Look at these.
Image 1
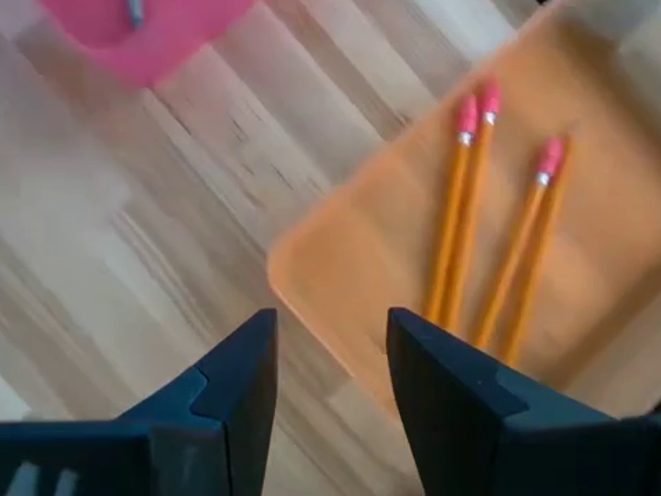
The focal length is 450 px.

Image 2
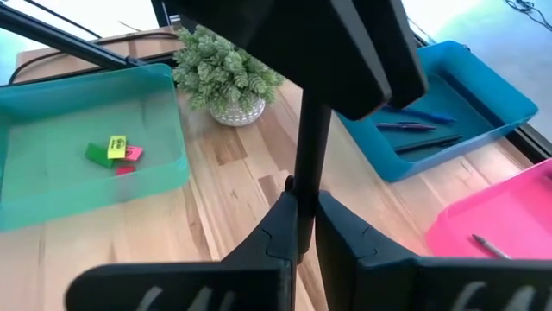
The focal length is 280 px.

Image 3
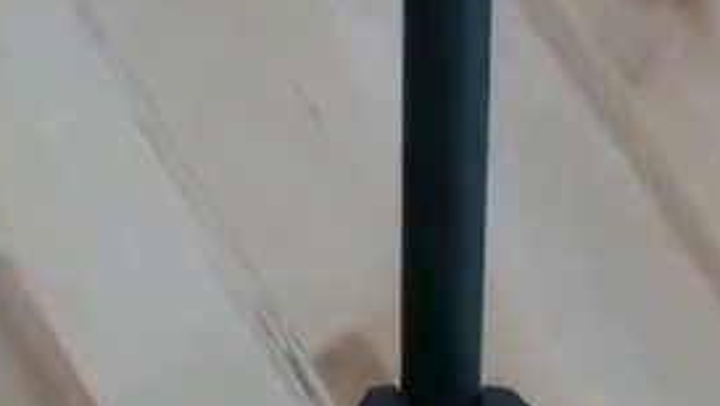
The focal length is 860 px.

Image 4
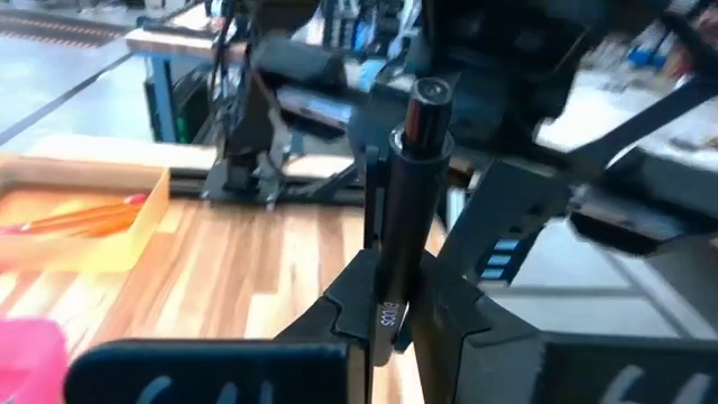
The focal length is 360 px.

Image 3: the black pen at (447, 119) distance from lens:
9.3 cm.
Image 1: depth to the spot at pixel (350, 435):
27.8 cm.
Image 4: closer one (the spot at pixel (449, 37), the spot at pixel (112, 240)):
The spot at pixel (449, 37).
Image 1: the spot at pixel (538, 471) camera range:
5.4 cm.
